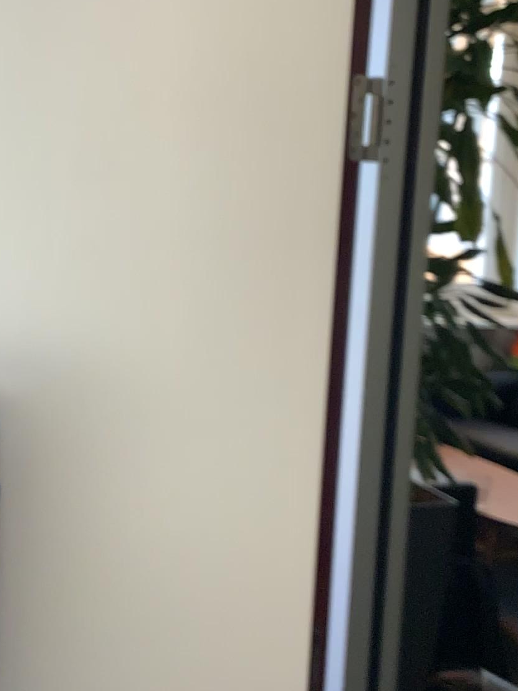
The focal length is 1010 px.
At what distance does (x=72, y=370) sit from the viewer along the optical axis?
1.79 m

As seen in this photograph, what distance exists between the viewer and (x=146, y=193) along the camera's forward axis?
1650 millimetres

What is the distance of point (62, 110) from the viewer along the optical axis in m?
1.78

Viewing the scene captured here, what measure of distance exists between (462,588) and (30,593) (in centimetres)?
134

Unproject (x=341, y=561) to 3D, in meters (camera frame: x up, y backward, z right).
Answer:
(-0.32, -1.53, 0.12)

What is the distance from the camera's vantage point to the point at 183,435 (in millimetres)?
1623

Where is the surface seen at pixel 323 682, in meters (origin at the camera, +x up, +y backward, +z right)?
(-0.51, -1.54, 0.10)

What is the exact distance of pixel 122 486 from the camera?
1723 mm

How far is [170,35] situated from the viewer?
1598mm

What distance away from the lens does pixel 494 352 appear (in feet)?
7.74

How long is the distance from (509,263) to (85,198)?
3.61 ft

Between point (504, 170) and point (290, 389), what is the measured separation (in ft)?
3.57

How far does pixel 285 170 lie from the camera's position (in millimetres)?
1466

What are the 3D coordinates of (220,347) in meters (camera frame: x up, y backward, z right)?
(0.00, -1.56, -0.06)

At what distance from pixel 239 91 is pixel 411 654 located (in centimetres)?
161

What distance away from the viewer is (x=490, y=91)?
2.22 metres
